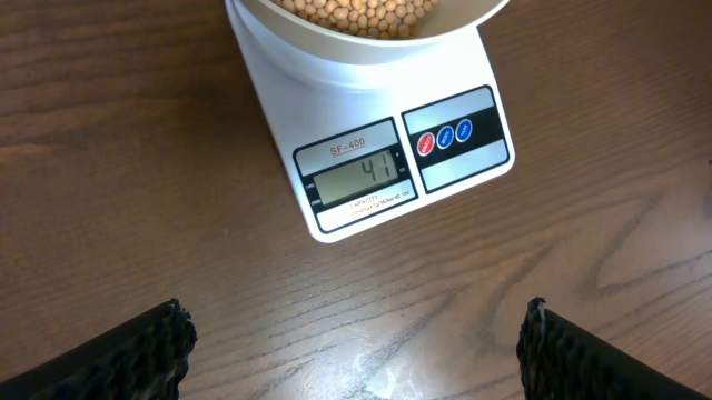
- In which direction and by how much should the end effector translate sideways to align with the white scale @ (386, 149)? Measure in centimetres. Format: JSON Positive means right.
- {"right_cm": 1.8}
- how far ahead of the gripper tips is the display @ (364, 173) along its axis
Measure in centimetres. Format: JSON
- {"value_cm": 14.0}
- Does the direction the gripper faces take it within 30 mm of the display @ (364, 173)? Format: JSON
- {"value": true}
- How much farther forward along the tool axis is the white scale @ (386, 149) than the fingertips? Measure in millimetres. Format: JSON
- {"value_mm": 149}
